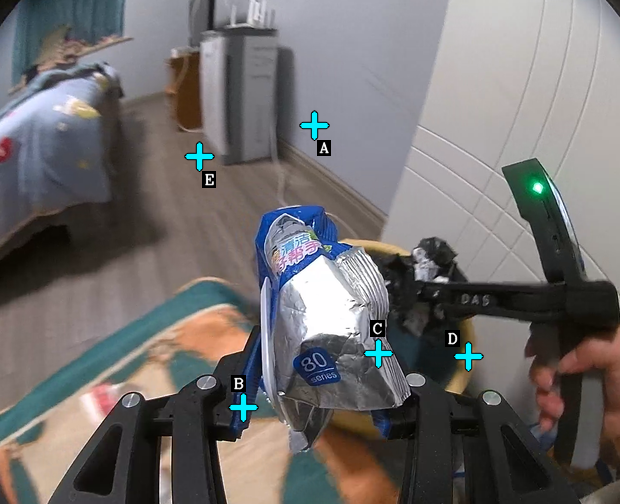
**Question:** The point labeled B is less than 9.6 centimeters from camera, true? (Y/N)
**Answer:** Y

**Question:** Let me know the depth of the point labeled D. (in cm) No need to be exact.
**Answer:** 26 centimeters

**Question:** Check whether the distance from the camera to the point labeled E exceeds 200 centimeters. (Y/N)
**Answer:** N

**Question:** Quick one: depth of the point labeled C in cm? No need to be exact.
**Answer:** 7 centimeters

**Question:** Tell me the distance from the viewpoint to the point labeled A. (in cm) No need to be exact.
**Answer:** 92 centimeters

